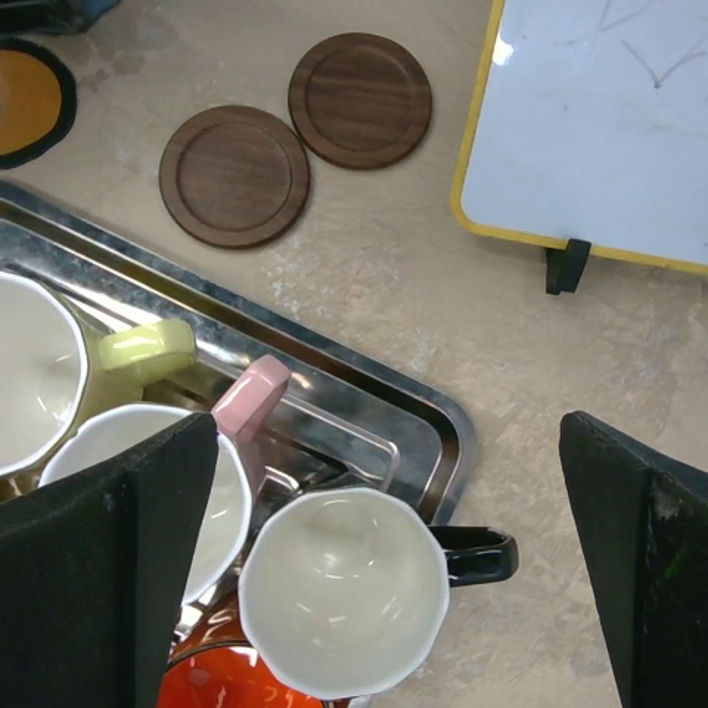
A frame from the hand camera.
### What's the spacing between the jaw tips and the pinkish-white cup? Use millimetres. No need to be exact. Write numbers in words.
one hundred fourteen millimetres

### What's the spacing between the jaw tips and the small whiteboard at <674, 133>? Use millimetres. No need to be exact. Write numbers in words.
two hundred sixty-six millimetres

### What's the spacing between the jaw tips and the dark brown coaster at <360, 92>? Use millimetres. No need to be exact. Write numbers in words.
two hundred eighty-four millimetres

